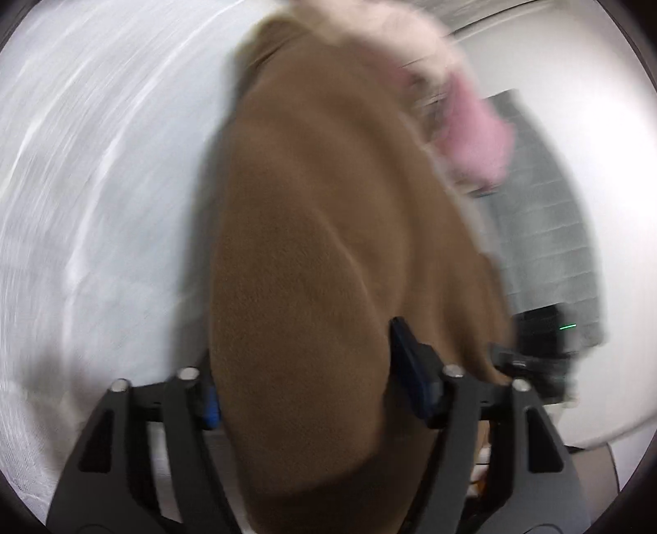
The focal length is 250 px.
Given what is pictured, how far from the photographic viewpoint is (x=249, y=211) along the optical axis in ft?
0.273

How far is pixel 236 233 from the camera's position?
0.081 m

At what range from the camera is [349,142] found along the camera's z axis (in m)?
0.112

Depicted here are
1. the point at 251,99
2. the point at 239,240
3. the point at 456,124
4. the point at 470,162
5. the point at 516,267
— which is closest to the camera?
the point at 239,240

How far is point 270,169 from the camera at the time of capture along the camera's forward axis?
0.090 meters

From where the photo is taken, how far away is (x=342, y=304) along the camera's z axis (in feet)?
0.278

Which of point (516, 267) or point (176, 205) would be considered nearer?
point (176, 205)

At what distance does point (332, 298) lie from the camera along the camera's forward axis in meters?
0.084

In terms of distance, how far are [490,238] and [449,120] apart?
0.764 meters

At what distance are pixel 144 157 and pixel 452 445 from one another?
7.28 inches

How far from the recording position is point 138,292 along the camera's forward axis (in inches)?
3.66

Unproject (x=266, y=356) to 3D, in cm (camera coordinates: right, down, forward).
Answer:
(-1.8, 2.7, 7.1)

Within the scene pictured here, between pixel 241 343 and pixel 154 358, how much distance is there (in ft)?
0.186

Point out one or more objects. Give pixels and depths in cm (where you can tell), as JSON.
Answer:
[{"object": "grey quilted mat", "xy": [543, 222]}, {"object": "pink garment", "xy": [477, 135], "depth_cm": 72.5}, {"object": "brown sweater", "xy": [329, 263], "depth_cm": 8.6}, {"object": "pale checked cloth", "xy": [102, 197]}]

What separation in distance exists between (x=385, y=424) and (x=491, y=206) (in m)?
1.503

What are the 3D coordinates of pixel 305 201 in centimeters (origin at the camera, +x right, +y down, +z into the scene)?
(-0.8, -2.4, 9.1)

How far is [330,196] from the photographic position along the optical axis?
0.100 m

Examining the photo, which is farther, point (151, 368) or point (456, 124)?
point (456, 124)
